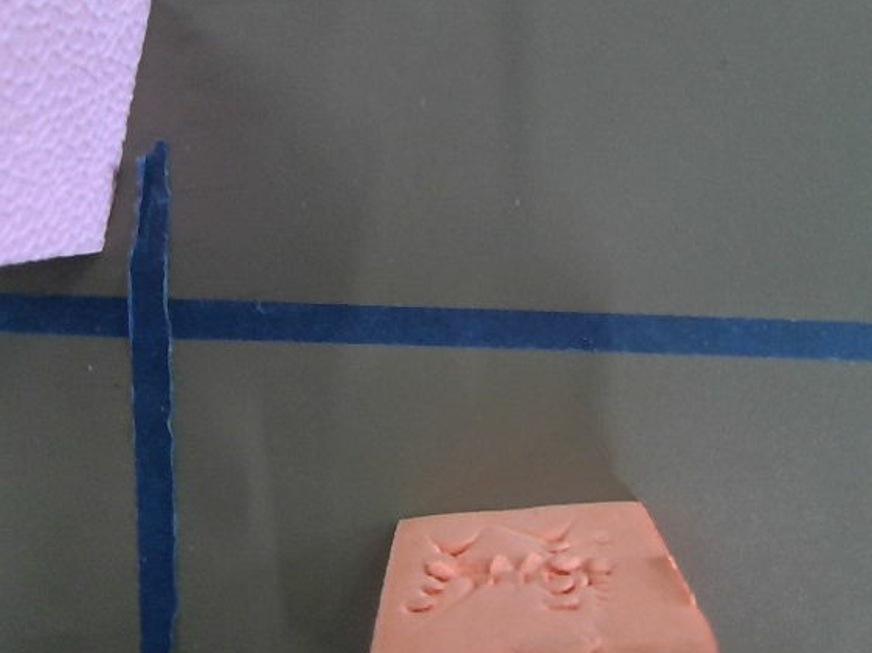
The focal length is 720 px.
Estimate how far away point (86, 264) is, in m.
0.17
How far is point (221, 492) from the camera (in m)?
0.18
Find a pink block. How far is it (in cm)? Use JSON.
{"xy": [574, 587], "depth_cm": 14.4}
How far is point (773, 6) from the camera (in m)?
0.17
